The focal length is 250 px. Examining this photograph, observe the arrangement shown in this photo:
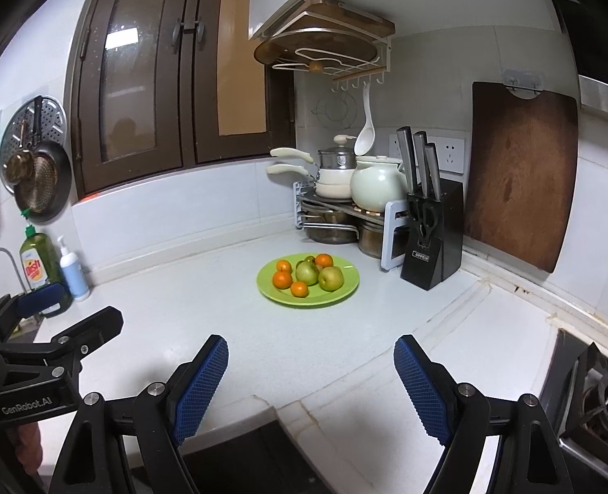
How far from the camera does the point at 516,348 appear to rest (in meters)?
0.298

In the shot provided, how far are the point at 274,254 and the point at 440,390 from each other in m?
0.642

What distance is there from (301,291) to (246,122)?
0.612m

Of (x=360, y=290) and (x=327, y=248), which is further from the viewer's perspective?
(x=327, y=248)

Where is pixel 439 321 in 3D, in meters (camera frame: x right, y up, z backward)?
(0.247, -0.133, -0.397)

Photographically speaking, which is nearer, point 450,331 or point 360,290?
point 450,331

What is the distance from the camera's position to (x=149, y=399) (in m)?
0.063

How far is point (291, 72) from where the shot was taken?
2.482 feet

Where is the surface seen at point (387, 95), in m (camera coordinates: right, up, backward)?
(0.250, 0.473, -0.646)

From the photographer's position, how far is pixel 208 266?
64.4 cm

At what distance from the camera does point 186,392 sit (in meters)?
0.069

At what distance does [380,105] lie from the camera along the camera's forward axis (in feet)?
2.233

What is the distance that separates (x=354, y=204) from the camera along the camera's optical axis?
66.0 cm

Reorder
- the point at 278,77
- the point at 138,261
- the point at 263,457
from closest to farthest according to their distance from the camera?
the point at 263,457 < the point at 138,261 < the point at 278,77

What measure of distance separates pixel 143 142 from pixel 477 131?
0.897 metres

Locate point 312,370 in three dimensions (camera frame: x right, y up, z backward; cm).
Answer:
(1.2, -17.3, -32.2)

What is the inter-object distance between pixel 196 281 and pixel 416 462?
568 mm

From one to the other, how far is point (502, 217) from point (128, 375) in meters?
0.792

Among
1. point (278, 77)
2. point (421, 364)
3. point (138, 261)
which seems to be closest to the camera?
point (421, 364)

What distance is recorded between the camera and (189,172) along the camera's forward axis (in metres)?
0.654

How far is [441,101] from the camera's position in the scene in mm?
503

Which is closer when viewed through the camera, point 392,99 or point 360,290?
point 360,290

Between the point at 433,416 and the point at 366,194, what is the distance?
539mm
